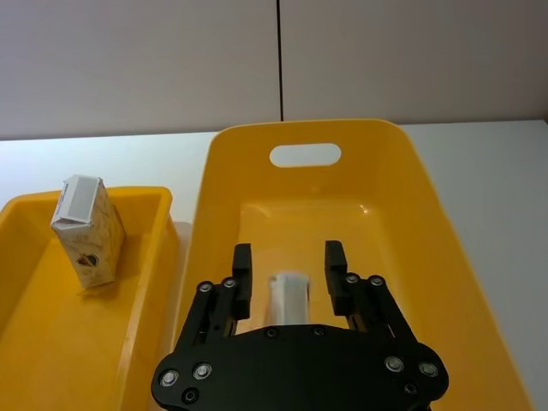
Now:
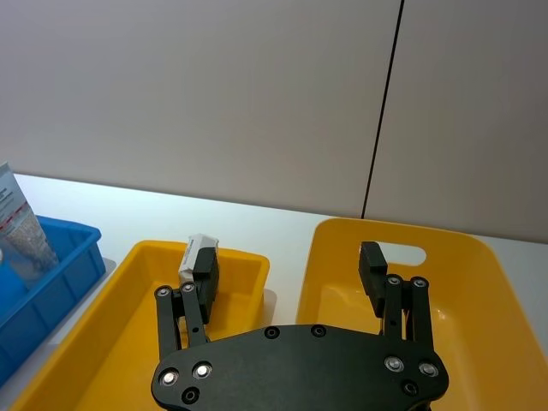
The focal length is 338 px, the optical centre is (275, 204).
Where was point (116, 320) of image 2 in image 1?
[3, 293]
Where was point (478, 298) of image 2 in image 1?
[395, 186]
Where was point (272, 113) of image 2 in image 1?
[143, 12]
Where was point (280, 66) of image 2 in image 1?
out of view
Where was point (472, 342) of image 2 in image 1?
[394, 231]
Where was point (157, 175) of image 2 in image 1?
[34, 118]
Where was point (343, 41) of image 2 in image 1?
out of view
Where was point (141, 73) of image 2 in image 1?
out of view
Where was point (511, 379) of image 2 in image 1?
[426, 259]
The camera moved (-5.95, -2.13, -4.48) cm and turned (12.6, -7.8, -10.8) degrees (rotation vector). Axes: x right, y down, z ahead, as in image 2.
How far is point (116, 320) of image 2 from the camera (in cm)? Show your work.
In image 1: (3, 293)
Lens distortion: small
With the camera's turn undone = (3, 293) rotated by (-12.6, 7.8, 10.8) degrees = (40, 316)
Disparity in x = 40 − 116 = -76 px
Pixels from centre = 40 − 275 = -235 px
Depth = (focal length × move right − pixels from centre × move ahead) ÷ disparity = (338 × (-5.95) − (-235) × (-4.48)) ÷ (-76) = (-2011.1 − 1052.8) ÷ (-76) = -3063.9 ÷ (-76) = 40.3 cm
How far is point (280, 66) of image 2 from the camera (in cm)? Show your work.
In image 1: out of view, so can't triangulate
Depth ≈ 46.2 cm
